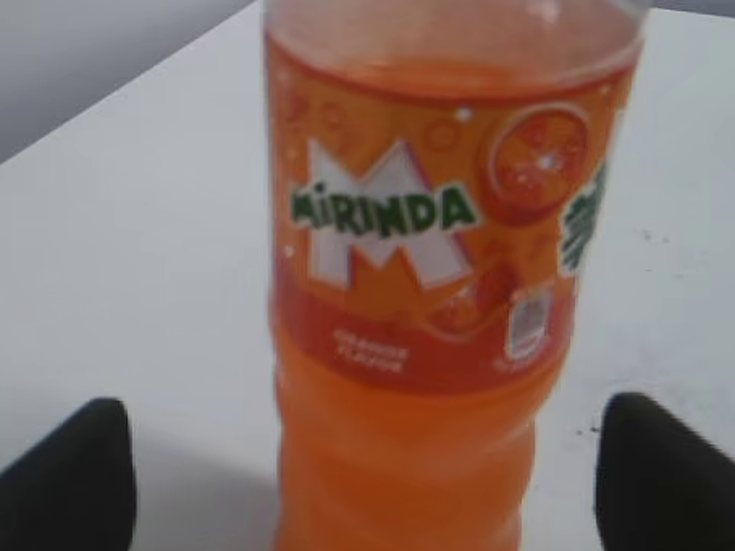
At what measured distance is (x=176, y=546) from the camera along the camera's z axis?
0.797 ft

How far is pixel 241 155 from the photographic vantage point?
1.364 feet

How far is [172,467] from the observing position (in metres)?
0.264

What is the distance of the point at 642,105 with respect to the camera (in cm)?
47.1

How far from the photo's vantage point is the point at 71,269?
336mm

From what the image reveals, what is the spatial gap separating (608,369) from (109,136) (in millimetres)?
281

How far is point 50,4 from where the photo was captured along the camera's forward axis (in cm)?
46.5

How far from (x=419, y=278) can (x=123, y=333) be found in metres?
0.200

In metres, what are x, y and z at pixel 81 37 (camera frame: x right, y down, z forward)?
(-0.183, -0.152, 0.497)

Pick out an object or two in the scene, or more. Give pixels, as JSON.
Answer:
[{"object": "bottle", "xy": [436, 327]}]

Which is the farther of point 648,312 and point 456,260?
point 648,312

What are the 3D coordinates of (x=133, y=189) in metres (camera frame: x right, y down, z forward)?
(-0.115, -0.042, 0.384)

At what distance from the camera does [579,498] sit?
0.839ft

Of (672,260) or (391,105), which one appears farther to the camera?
(672,260)

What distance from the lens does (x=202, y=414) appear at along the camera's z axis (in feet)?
0.923

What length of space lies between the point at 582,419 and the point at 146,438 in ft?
0.490

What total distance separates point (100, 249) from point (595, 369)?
21.2cm

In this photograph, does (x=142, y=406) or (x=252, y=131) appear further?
(x=252, y=131)
